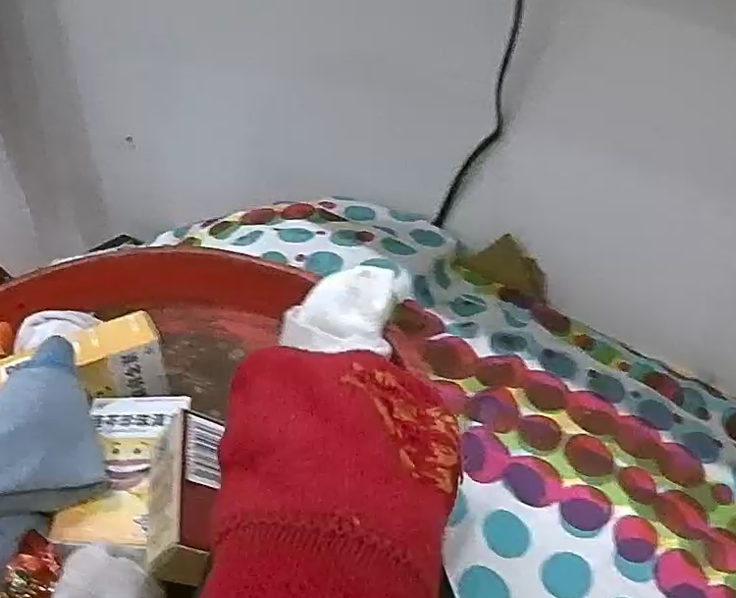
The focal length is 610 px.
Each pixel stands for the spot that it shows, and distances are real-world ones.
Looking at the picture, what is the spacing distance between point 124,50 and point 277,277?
0.444 meters

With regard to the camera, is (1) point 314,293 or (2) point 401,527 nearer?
(2) point 401,527

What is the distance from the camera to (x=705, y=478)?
286 millimetres

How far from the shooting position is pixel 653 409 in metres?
0.329

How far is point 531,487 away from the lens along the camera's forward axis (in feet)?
0.913

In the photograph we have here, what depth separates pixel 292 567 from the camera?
0.251 feet

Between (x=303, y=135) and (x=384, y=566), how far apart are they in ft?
1.535

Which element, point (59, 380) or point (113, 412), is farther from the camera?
point (113, 412)

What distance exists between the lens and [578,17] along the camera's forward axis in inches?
12.50

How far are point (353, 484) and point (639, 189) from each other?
0.315 meters

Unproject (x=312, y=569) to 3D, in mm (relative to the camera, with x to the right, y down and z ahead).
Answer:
(-7, 37, 77)

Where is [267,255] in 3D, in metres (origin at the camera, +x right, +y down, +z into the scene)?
(-0.066, -0.029, 0.397)

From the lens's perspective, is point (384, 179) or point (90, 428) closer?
point (90, 428)

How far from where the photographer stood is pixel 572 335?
38.5 centimetres

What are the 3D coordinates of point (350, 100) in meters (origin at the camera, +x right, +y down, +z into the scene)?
(-0.011, -0.157, 0.459)

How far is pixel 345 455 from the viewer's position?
0.099 metres

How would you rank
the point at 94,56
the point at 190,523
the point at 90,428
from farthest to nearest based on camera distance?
the point at 94,56 > the point at 90,428 > the point at 190,523

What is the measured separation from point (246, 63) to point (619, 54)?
328mm

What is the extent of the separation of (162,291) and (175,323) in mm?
28

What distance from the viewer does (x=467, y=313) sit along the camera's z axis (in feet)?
1.290

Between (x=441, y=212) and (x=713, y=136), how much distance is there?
0.210m

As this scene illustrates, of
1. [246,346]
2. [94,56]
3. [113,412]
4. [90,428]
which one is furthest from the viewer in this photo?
[94,56]

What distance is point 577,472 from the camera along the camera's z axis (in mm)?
288
